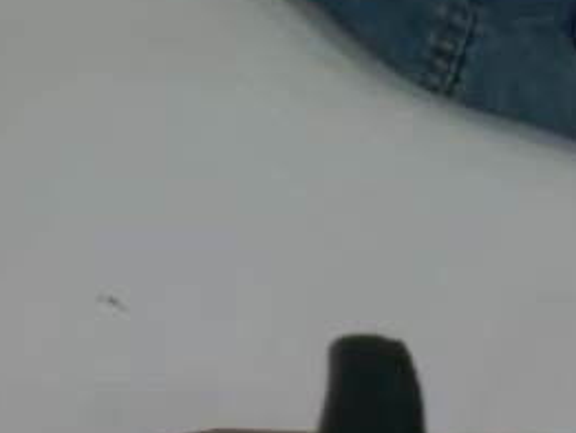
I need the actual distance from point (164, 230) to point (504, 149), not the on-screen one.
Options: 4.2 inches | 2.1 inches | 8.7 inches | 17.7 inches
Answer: 4.2 inches
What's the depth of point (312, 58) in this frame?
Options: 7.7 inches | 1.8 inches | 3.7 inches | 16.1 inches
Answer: 16.1 inches
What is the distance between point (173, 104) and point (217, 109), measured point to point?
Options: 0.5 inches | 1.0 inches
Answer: 0.5 inches
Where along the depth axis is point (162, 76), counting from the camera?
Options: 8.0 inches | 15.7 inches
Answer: 15.7 inches
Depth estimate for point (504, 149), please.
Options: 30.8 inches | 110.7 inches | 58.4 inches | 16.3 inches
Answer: 16.3 inches
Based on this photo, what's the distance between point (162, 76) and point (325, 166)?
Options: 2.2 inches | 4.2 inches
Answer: 2.2 inches
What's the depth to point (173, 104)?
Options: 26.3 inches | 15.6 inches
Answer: 15.6 inches
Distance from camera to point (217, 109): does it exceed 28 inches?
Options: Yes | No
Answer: No
